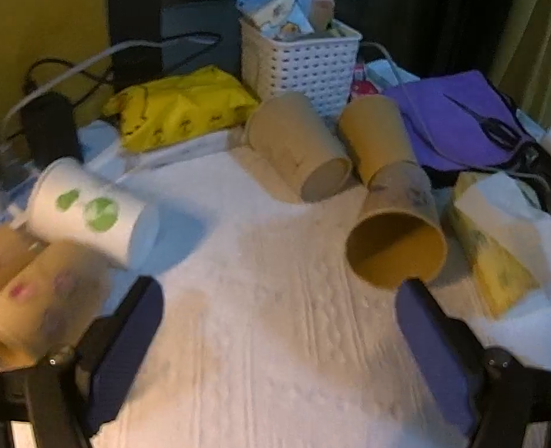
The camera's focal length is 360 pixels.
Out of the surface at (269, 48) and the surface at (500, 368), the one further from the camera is the surface at (269, 48).
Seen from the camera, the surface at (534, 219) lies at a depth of 9.1 inches.
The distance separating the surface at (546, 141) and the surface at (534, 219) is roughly 7.0 inches.
